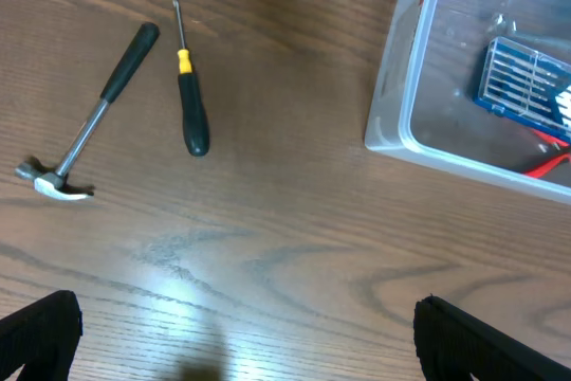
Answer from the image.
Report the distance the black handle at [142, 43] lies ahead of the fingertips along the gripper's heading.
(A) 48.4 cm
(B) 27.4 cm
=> B
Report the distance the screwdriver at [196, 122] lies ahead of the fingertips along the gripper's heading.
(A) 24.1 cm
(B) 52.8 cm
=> A
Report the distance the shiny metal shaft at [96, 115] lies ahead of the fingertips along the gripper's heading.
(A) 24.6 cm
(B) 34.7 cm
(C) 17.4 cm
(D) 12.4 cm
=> A
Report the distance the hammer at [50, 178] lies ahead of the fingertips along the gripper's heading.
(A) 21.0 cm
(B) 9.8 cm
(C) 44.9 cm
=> A
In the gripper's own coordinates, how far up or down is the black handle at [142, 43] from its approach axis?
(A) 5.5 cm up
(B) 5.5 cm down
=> A
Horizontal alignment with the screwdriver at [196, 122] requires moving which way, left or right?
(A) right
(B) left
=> B
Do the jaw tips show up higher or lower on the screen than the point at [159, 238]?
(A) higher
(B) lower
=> B
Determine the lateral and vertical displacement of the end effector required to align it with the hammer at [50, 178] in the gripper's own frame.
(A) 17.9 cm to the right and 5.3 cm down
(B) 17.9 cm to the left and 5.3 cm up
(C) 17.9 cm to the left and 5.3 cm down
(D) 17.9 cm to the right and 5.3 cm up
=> C
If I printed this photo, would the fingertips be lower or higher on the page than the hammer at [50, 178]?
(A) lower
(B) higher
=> A
